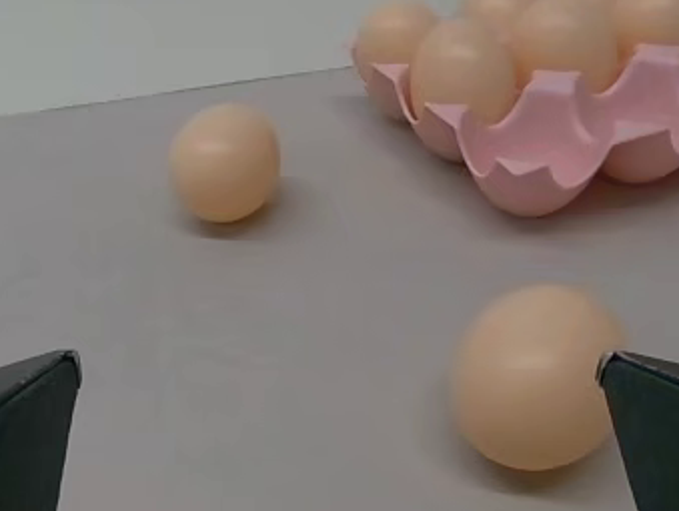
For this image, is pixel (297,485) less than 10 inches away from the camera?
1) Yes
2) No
1

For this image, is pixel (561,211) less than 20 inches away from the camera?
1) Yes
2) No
1

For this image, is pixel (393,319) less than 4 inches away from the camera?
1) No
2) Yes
1

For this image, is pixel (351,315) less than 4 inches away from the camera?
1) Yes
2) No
2

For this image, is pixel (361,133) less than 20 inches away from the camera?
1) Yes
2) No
1

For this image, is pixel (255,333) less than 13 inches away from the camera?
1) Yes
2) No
1

